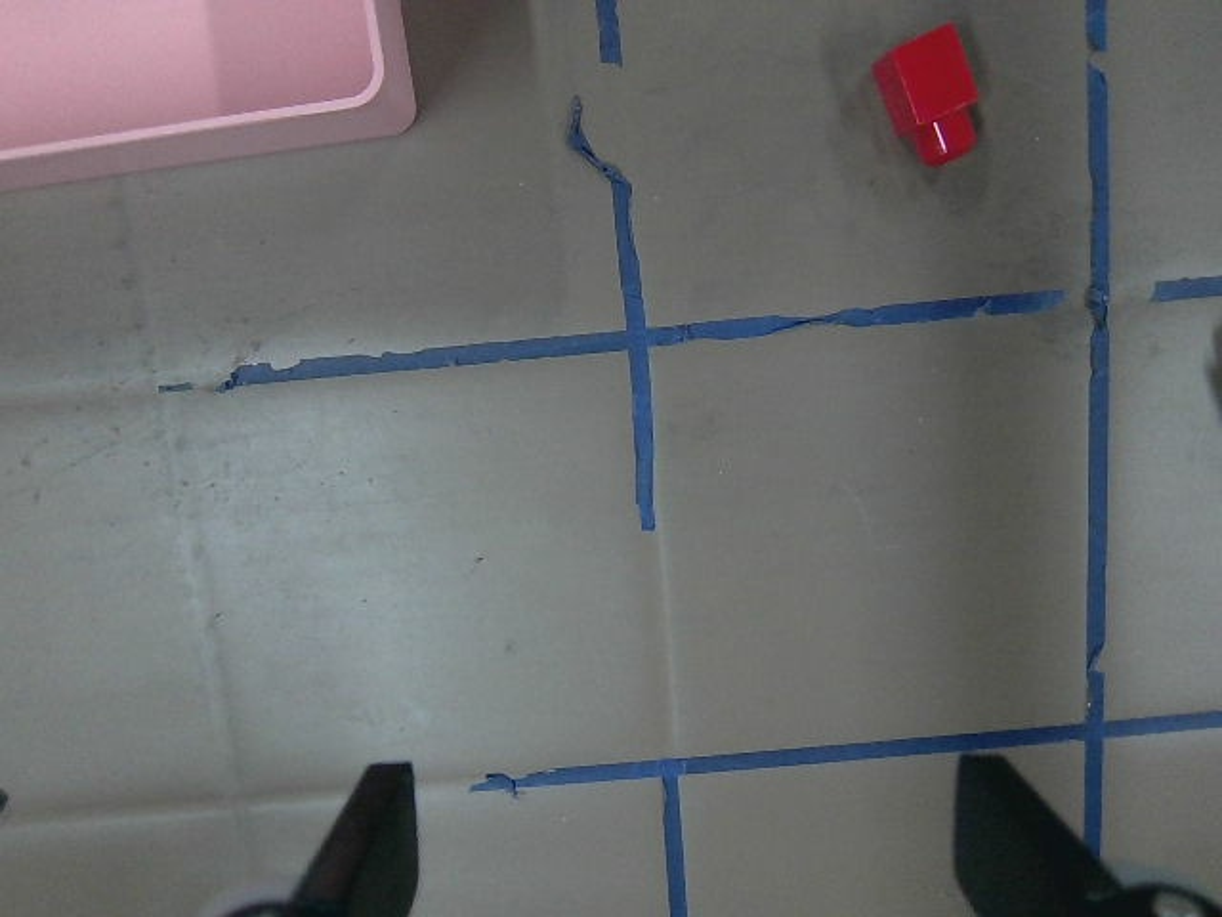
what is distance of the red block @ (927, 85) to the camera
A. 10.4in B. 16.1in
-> B. 16.1in
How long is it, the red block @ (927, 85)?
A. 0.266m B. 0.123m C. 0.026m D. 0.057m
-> D. 0.057m
